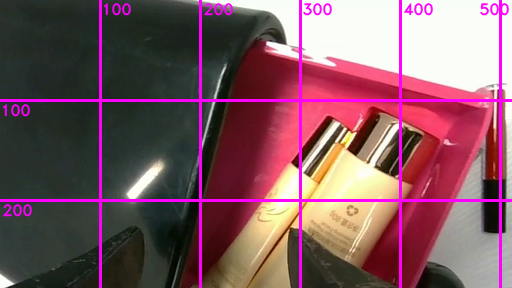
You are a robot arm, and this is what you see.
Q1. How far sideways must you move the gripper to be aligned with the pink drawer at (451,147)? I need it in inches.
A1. right 3.7

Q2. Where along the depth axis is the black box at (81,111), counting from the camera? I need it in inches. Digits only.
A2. 6.8

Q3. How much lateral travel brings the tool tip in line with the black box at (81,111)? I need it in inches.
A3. left 2.6

